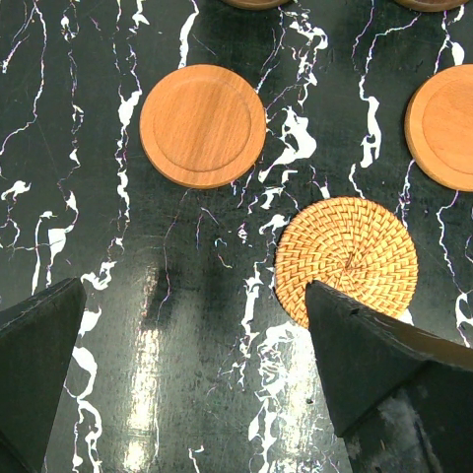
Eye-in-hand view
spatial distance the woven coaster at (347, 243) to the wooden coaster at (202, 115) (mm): 135
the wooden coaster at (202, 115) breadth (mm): 89
